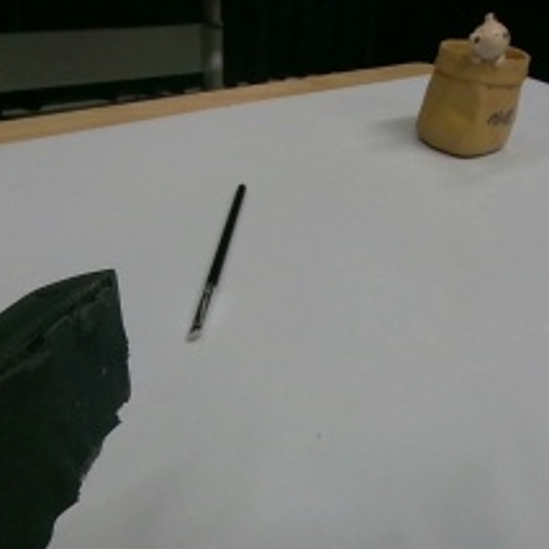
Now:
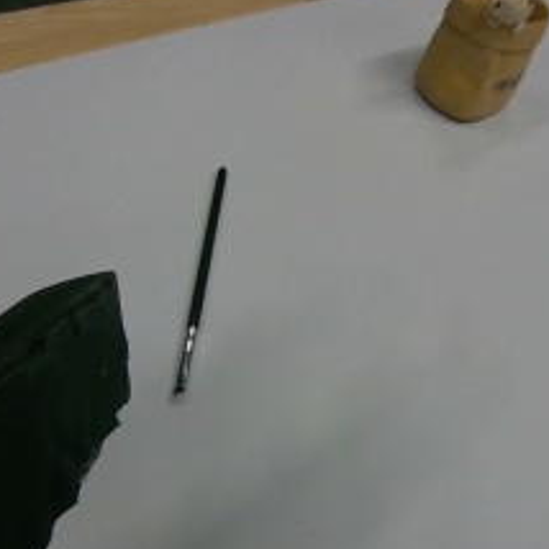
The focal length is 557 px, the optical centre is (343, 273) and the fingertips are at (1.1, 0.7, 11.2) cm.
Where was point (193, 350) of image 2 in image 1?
[209, 308]
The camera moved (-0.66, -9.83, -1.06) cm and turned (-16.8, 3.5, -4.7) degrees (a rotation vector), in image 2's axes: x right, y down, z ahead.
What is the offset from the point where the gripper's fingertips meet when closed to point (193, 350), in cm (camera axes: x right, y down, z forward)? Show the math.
Match in image 1: (209, 308)
Lens distortion: small
Corrected for the turn = (209, 308) rotated by (16.8, -3.5, 4.7) degrees = (172, 128)
Shift in y = 128 − 350 = -222 px
Pixels from centre = 128 − 273 = -145 px
Depth = (focal length × move down − pixels from centre × move ahead) / shift = (557 × (-9.83) − (-145) × (-1.06)) / (-222) = (-5475.31 − 153.7) / (-222) = -5629.01 / (-222) = 25.4 cm
Right of the camera = (x − centre x) × depth / focal length = (193 − 343) × 25.4 / 557 = -6.8 cm
Down from the camera = (y − centre y) × depth / focal length = (350 − 273) × 25.4 / 557 = 3.5 cm
From the fingertips = (right, down, depth) − fingertips = (-6.8, 3.5, 25.4) − (1.1, 0.7, 11.2) = (-7.9, 2.8, 14.2) cm
If I closed now, would that point be between the fingertips? no
